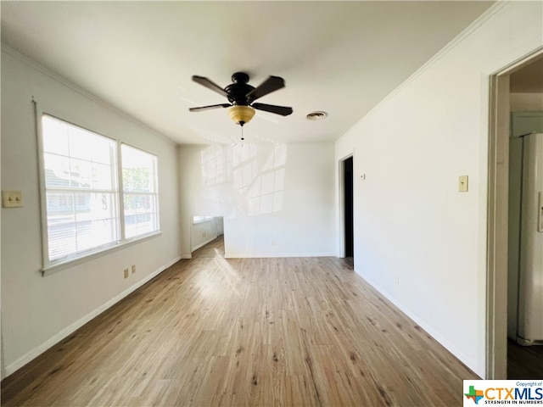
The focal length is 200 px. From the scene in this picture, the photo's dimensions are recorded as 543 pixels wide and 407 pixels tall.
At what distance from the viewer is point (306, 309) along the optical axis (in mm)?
2412

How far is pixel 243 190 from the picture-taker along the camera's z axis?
467 centimetres

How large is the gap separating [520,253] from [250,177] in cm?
403

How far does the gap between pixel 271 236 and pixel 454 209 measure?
3440 millimetres

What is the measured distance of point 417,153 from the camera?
2.03 metres

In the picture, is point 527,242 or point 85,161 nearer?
point 527,242

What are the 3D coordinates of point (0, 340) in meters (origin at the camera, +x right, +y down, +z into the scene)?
(-1.98, 1.00, 1.48)

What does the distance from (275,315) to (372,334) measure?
985 millimetres

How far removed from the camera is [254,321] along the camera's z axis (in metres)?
2.19

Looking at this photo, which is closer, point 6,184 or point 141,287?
point 6,184

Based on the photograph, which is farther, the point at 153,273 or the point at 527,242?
the point at 153,273

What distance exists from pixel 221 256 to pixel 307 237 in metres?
2.10

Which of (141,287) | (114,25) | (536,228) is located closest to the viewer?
(114,25)

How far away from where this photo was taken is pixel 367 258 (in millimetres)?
3168

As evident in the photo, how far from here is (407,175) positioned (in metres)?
2.18

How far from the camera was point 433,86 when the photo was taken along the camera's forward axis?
5.95 ft

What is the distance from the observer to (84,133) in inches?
91.2

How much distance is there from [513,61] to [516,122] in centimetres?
118

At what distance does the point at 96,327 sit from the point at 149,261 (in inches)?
54.1

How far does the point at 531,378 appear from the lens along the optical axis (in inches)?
56.1

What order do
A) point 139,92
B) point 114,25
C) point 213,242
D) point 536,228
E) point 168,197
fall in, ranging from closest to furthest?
point 114,25
point 536,228
point 139,92
point 168,197
point 213,242

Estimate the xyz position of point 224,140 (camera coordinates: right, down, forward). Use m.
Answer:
(-0.98, -1.31, 4.21)

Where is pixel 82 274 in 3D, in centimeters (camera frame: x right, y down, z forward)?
(-204, 76, 219)
